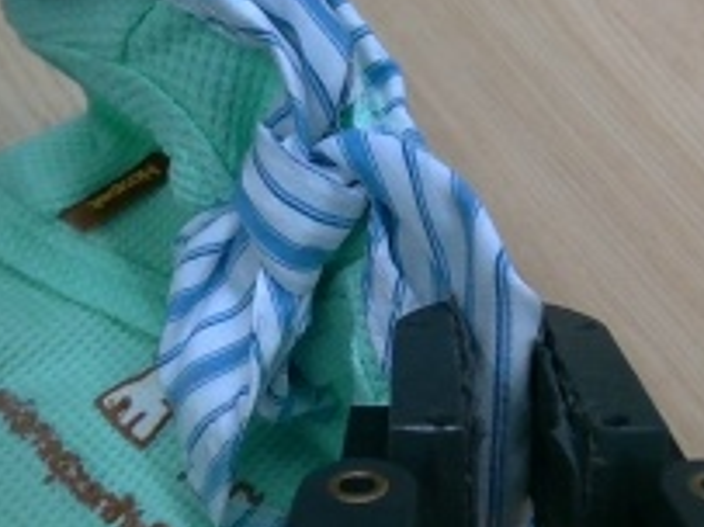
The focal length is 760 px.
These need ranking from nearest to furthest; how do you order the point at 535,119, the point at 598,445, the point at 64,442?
the point at 598,445
the point at 64,442
the point at 535,119

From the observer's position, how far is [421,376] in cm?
7.8

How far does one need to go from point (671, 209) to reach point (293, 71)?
0.505 ft

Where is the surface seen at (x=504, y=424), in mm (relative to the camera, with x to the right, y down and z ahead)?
(18, 19, 88)

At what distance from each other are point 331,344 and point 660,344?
118 mm

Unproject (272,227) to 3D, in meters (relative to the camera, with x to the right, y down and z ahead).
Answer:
(-0.010, -0.005, 0.099)

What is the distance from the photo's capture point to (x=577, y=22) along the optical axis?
253mm

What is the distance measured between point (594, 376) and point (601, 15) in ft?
0.70

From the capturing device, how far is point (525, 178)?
0.708ft

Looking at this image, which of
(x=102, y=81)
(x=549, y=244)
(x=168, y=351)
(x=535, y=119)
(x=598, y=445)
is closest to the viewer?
(x=598, y=445)

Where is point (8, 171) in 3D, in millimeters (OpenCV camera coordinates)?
(-84, -22, 197)

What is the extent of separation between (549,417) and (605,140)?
166 mm

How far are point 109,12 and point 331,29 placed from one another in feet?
0.16

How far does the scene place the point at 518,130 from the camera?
225 mm

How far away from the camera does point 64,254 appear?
18.6cm

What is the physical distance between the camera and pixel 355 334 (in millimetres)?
102

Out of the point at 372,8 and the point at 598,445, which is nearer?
the point at 598,445

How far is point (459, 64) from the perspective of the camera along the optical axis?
0.24 m

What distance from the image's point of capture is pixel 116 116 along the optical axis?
0.645 feet

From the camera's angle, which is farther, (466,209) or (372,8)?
(372,8)

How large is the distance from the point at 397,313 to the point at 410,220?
0.041 ft

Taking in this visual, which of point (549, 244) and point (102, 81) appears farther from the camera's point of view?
point (549, 244)

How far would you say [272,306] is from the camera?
0.333 feet
